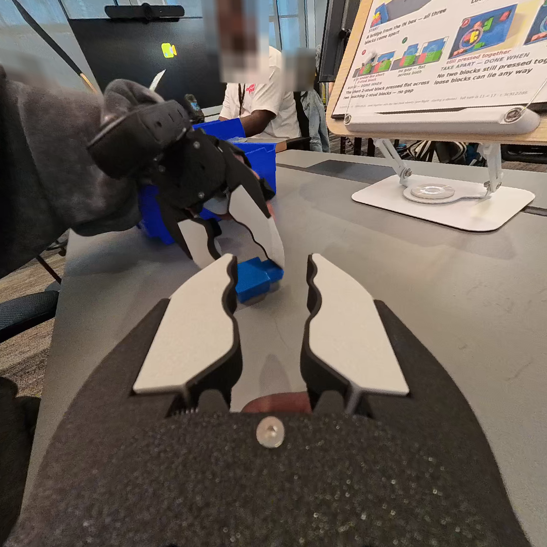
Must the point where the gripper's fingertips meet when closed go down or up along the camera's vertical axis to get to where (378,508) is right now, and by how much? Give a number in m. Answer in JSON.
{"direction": "down", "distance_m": 0.050}

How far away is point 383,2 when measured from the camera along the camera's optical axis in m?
0.32

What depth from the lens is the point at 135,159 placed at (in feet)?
0.46

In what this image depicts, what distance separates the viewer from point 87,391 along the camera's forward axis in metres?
0.06

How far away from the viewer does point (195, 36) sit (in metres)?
3.11

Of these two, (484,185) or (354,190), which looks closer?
(484,185)

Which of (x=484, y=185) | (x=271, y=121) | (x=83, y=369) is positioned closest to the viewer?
(x=83, y=369)

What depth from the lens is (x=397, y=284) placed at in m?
0.25

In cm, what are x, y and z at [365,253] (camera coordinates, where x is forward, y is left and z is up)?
(29.7, -11.9, 2.5)

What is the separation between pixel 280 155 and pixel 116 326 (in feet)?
2.57

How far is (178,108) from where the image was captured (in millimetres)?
196

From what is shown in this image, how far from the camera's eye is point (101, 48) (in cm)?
268.8

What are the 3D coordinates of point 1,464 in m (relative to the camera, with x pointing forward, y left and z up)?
(0.206, 0.244, -0.171)

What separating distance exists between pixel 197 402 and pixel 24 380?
64.89 inches

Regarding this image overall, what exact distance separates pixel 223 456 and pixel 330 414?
24 mm

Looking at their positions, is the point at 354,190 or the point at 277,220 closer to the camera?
the point at 277,220

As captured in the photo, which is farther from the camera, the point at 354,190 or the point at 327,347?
the point at 354,190

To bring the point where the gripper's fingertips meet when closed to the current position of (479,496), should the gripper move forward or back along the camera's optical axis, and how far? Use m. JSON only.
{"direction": "back", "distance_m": 0.100}

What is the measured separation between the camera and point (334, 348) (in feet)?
0.24

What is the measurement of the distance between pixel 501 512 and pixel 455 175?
0.56 metres

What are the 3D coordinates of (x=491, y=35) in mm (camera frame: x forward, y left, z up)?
(231, -219, 240)

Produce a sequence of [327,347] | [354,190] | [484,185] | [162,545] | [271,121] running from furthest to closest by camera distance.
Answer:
[271,121] > [354,190] > [484,185] > [327,347] > [162,545]

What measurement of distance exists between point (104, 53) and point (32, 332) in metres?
3.29

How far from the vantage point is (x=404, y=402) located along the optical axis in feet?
0.19

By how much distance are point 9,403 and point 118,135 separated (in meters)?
0.30

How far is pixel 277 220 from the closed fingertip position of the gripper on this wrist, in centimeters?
28.8

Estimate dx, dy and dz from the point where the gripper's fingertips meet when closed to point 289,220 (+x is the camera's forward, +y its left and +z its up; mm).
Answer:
(267, -29, 85)
